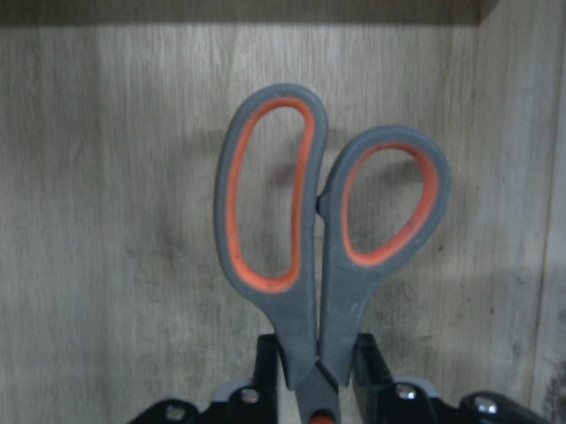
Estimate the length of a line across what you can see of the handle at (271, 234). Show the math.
Physical span: about 3.4 cm
Endpoints: (215, 232), (312, 236)
Span in the image = sqrt((312 - 215)^2 + (236 - 232)^2) = 97 px
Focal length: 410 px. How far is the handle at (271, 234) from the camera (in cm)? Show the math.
Depth = focal length * physical span / span in the image = 410 * 3.4 / 97 = 14.4 cm
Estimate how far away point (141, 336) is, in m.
0.18
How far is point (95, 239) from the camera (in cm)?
16.9
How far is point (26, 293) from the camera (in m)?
0.17
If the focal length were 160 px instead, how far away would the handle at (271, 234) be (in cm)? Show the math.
Depth = focal length * physical span / span in the image = 160 * 3.4 / 97 = 5.6 cm
